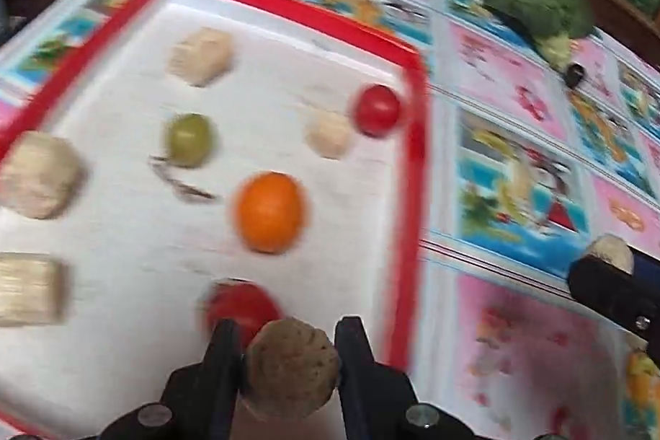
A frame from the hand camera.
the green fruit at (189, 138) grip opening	2.4 cm.
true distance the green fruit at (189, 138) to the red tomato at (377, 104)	11.2 cm.
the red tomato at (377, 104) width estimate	2.8 cm.
